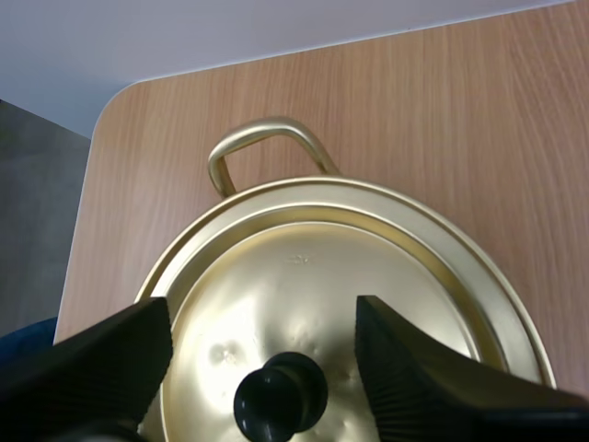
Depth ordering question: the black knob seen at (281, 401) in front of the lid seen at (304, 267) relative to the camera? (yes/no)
yes
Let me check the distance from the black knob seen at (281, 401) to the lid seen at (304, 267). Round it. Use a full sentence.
distance from the black knob seen at (281, 401) to the lid seen at (304, 267) is roughly 5 cm
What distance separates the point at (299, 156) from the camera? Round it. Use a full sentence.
Looking through the camera, the point at (299, 156) is about 24 cm away.
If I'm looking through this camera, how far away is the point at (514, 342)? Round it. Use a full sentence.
Looking through the camera, the point at (514, 342) is about 12 cm away.
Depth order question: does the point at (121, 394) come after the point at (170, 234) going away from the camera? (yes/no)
no
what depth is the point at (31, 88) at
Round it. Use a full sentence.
The distance between the camera and the point at (31, 88) comes out to 33 cm.
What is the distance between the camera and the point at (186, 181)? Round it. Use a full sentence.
Measured from the camera, the point at (186, 181) is 27 cm away.
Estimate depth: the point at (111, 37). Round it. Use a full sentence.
The distance between the lens and the point at (111, 37) is 26 cm.
